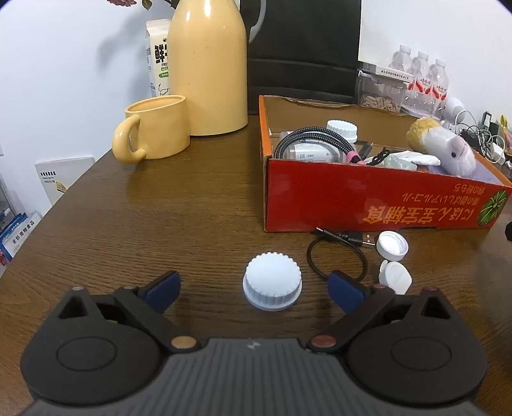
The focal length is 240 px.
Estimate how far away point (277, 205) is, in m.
0.179
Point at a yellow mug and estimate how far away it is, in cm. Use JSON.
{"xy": [157, 128], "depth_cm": 28.7}
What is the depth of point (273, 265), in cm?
15.4
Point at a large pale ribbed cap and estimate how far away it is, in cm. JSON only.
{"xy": [272, 285], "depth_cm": 14.3}
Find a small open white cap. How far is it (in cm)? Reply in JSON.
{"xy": [392, 245], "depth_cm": 17.6}
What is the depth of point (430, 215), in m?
0.186
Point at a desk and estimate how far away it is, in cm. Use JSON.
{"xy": [160, 208], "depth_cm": 22.8}
